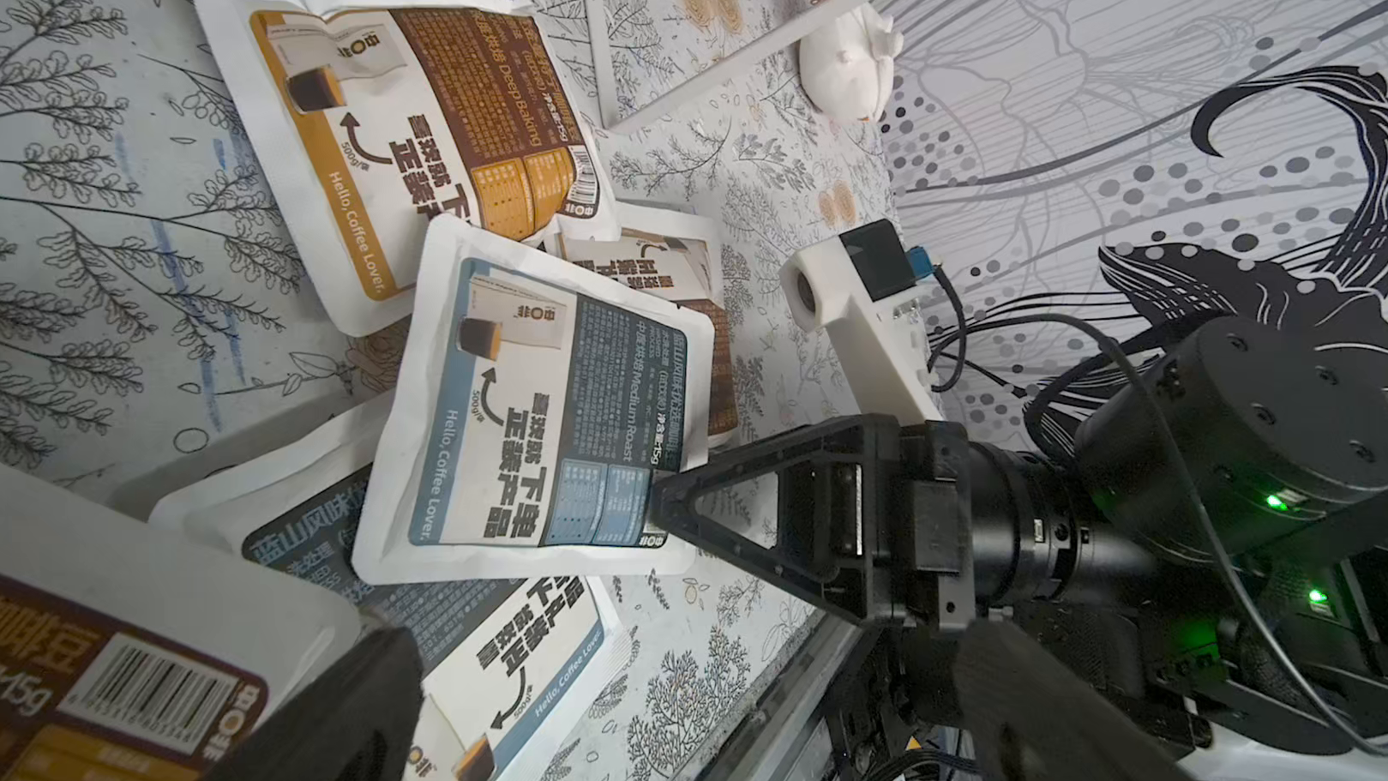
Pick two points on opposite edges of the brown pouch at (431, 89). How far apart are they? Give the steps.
Physical size: about 10.3 cm
Edges: (259, 162), (543, 43)
Size in pixels = sqrt((543 - 259)^2 + (162 - 43)^2) = 308 px
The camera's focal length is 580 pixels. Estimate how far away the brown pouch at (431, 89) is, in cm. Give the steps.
Depth = focal length * physical size / size in pixels = 580 * 10.3 / 308 = 19.4 cm
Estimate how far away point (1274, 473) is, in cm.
16.2
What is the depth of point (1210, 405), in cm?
17.2
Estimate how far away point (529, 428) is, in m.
0.185
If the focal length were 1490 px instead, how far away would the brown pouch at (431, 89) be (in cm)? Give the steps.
Depth = focal length * physical size / size in pixels = 1490 * 10.3 / 308 = 49.8 cm
